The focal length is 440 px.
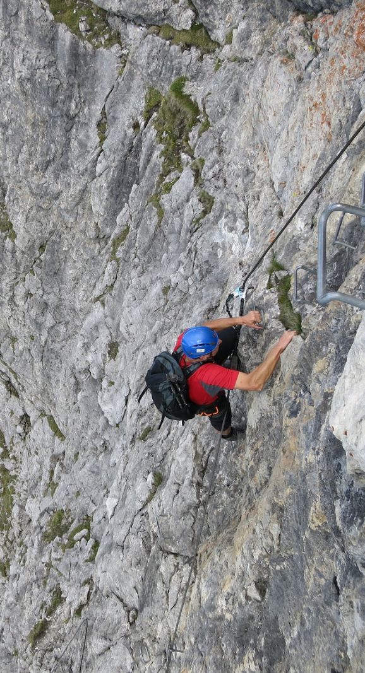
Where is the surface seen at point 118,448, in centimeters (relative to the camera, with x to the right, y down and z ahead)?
(-281, 490, 1950)

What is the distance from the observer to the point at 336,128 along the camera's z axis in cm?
977

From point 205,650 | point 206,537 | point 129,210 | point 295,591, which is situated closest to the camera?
point 295,591

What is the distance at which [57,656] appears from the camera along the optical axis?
16781 mm

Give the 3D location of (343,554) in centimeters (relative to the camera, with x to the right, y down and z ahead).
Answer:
(209, 284, 578)

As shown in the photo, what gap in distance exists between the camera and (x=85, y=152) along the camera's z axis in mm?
24469

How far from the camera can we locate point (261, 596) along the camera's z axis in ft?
24.8

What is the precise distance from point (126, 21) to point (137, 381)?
56.6 feet

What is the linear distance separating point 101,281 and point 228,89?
38.1 ft

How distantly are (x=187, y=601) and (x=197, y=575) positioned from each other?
1.80 ft

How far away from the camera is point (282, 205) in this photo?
1209 centimetres

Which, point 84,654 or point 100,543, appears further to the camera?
point 100,543

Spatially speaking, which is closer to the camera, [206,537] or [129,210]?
[206,537]

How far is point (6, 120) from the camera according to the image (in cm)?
2642

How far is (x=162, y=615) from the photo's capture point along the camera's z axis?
10.7 m

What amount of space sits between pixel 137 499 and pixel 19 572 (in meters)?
15.2

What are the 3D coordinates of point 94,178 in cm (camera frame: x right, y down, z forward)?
(-478, -861, 2416)

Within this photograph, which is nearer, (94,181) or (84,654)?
(84,654)

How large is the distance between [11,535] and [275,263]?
96.6ft

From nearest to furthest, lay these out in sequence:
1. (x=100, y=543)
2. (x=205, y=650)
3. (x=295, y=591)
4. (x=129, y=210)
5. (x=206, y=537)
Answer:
1. (x=295, y=591)
2. (x=205, y=650)
3. (x=206, y=537)
4. (x=100, y=543)
5. (x=129, y=210)

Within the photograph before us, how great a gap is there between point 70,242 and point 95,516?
15.5 metres

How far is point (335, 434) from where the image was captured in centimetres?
557

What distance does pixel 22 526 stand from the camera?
1201 inches
